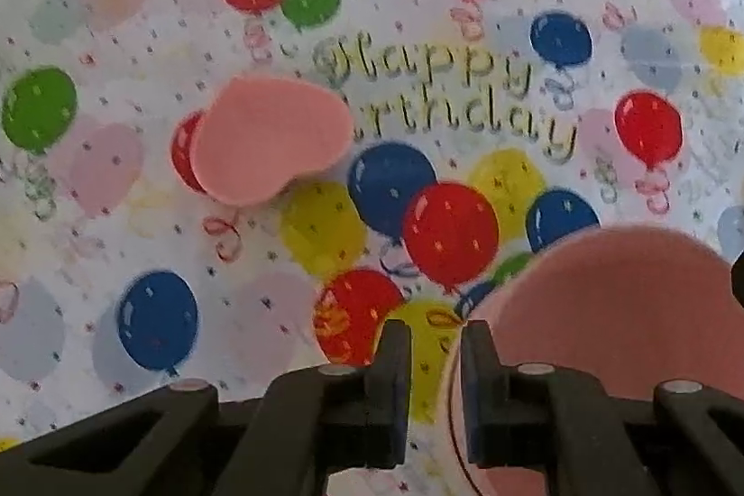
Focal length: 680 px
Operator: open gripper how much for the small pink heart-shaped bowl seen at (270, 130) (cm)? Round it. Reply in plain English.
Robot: I'd put it at 8 cm.
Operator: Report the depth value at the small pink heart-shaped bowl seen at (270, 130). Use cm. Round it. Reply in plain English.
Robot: Looks like 31 cm.
